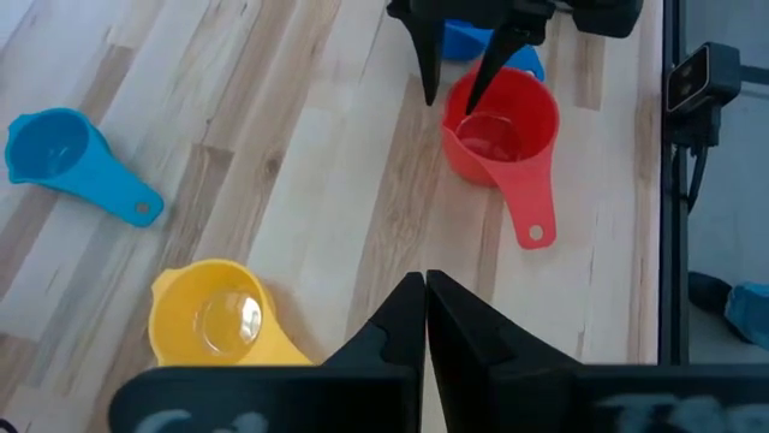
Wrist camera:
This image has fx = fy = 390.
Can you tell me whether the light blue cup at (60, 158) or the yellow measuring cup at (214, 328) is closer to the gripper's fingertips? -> yellow measuring cup
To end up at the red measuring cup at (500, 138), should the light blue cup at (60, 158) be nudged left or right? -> right
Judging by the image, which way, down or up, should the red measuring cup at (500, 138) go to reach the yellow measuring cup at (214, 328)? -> down
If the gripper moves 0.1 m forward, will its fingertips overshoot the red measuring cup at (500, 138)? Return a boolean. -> false
